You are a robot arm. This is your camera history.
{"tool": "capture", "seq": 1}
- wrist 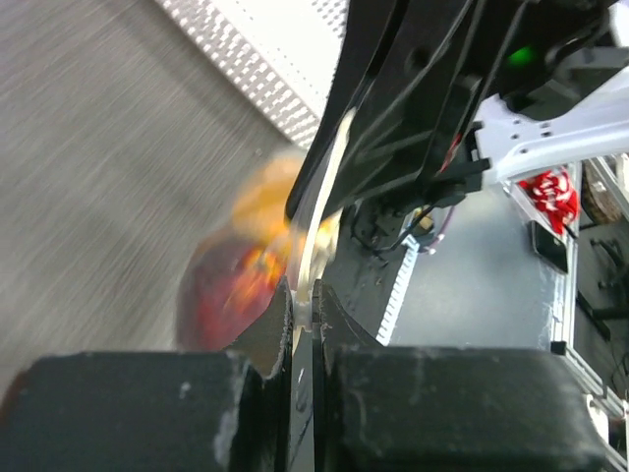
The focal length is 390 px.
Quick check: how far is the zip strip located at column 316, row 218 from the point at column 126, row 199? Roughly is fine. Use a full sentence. The distance separating the zip strip located at column 316, row 218 and the point at column 126, row 199 is roughly 255 millimeters.
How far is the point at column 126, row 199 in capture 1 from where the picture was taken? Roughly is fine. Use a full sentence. The camera sees the point at column 126, row 199 in capture 1 at a depth of 340 millimeters.
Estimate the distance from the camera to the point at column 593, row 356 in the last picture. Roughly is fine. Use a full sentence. The depth at the point at column 593, row 356 in the last picture is 2849 millimeters.
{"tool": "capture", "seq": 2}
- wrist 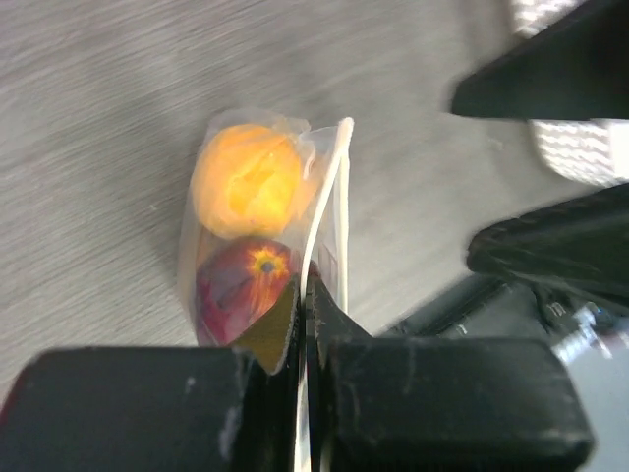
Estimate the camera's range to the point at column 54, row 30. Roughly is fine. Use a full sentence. The distance from the camera to the point at column 54, row 30 comes out to 208 millimeters.
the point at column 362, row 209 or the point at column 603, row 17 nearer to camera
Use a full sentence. Between the point at column 362, row 209 and the point at column 603, row 17, the lens is nearest to the point at column 603, row 17.
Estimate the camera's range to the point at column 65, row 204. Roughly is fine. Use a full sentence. The depth at the point at column 65, row 204 is 224 millimeters.
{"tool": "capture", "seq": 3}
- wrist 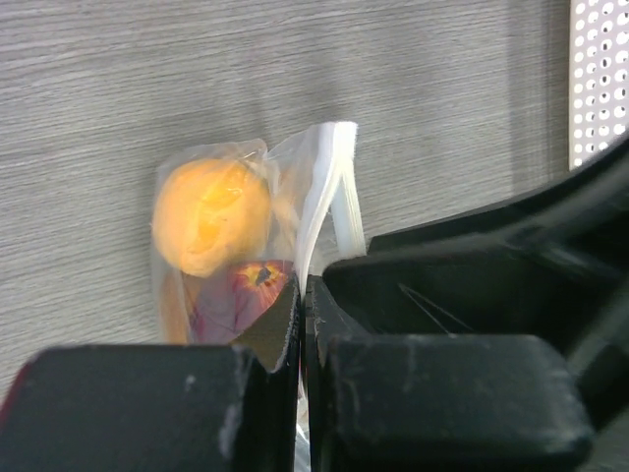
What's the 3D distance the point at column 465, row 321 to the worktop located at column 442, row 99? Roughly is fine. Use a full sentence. From the point at column 465, row 321 to the worktop located at column 442, row 99 it is 209 millimeters.
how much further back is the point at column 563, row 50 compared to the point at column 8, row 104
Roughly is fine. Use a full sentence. The range offset of the point at column 563, row 50 beyond the point at column 8, row 104 is 93 millimeters.
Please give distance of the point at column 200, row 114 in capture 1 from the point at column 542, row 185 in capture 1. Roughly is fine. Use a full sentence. In the real scene, the point at column 200, row 114 in capture 1 and the point at column 542, row 185 in capture 1 are separated by 706 millimeters, point to point.
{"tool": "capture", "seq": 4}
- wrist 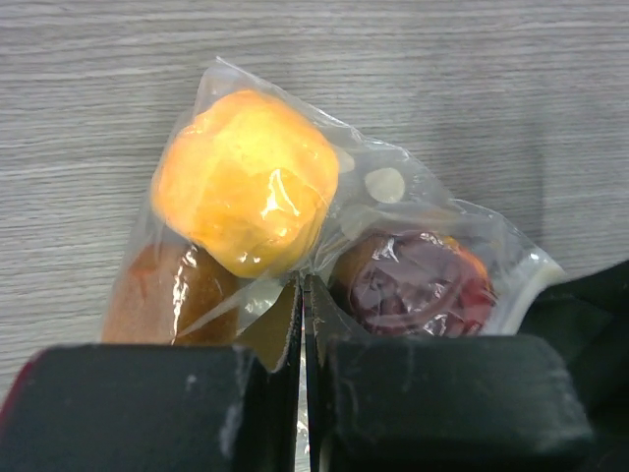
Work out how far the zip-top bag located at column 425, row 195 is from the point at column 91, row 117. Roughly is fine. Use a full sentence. The direct distance between the zip-top bag located at column 425, row 195 and the point at column 91, row 117 works out to 148 millimeters.
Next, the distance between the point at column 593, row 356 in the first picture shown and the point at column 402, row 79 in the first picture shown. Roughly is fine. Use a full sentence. The vector from the point at column 593, row 356 in the first picture shown to the point at column 402, row 79 in the first picture shown has a length of 3513 millimeters.
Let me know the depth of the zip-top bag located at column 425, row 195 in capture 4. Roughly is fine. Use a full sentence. The zip-top bag located at column 425, row 195 in capture 4 has a depth from the camera of 180 millimeters.
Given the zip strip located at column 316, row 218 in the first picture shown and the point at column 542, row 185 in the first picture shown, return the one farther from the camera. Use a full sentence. Of the zip strip located at column 316, row 218 in the first picture shown and the point at column 542, row 185 in the first picture shown, the more distant from the viewpoint is the point at column 542, row 185 in the first picture shown.
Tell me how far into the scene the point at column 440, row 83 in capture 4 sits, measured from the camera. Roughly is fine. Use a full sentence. Judging by eye, the point at column 440, row 83 in capture 4 is 178 millimeters from the camera.
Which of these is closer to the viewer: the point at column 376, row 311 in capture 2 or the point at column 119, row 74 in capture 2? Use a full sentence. Of the point at column 376, row 311 in capture 2 and the point at column 119, row 74 in capture 2, the lower depth value goes to the point at column 119, row 74 in capture 2.
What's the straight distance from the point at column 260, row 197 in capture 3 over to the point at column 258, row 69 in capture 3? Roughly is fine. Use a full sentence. The distance separating the point at column 260, row 197 in capture 3 and the point at column 258, row 69 in capture 3 is roughly 93 millimeters.
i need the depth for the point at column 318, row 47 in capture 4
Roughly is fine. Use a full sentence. Along the camera's viewing axis, the point at column 318, row 47 in capture 4 is 167 millimeters out.
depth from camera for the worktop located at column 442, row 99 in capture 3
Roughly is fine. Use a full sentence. The depth at the worktop located at column 442, row 99 in capture 3 is 277 millimeters.
